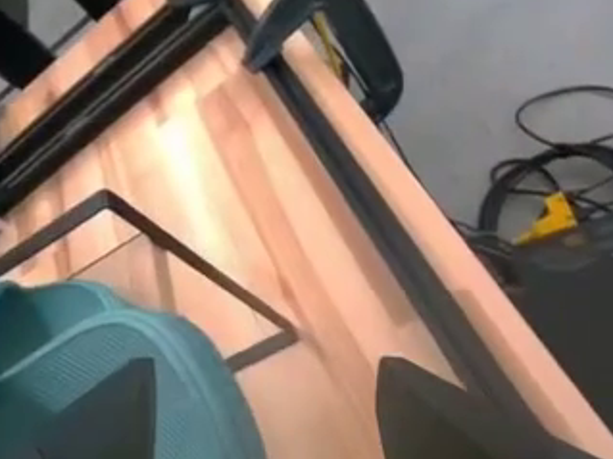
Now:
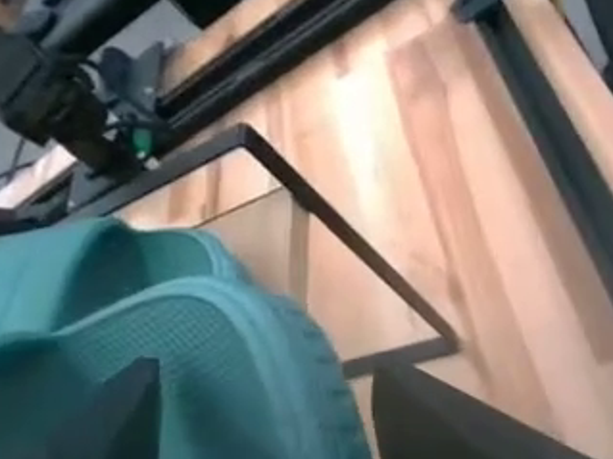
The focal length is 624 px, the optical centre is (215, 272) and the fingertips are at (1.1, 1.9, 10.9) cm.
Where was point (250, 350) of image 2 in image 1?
[168, 359]
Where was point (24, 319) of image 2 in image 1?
out of view
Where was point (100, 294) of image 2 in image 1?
[13, 345]
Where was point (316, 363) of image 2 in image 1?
[213, 364]
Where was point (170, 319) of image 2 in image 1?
[100, 345]
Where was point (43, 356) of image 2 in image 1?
[0, 396]
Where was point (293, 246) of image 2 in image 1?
[158, 283]
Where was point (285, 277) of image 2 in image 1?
[158, 307]
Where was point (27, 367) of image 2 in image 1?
out of view
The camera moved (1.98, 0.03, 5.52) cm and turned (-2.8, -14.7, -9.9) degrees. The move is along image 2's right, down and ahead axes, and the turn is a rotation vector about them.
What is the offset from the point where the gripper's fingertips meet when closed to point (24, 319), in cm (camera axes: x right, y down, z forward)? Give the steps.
In image 1: out of view, so can't triangulate
Estimated depth ≈ 19.9 cm
Right of the camera = (x - centre x) × depth / focal length = (24 - 215) × 19.9 / 624 = -6.1 cm
Down from the camera = (y - centre y) × depth / focal length = (319 - 272) × 19.9 / 624 = 1.5 cm
From the fingertips = (right, down, depth) - fingertips = (-6.1, 1.5, 19.9) - (1.1, 1.9, 10.9) = (-7.2, -0.4, 9.0) cm
Between the fingers? no
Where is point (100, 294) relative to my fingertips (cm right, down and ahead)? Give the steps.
In image 1: (13, 345)
Lens distortion: small
Without the rotation = (13, 345) rotated by (2.8, 14.7, 9.9) degrees = (173, 291)
Disparity in x = 173 - 100 = 73 px
Pixels from centre = 173 - 215 = -42 px
Depth = (focal length × move right - pixels from centre × move ahead) / disparity = (624 × 1.98 - (-42) × 5.52) / 73 = (1235.52 - (-231.84)) / 73 = 1467.36 / 73 = 20.1 cm
Right of the camera = (x - centre x) × depth / focal length = (100 - 215) × 20.1 / 624 = -3.7 cm
Down from the camera = (y - centre y) × depth / focal length = (294 - 272) × 20.1 / 624 = 0.7 cm
From the fingertips = (right, down, depth) - fingertips = (-3.7, 0.7, 20.1) - (1.1, 1.9, 10.9) = (-4.8, -1.2, 9.2) cm
Between the fingers? no
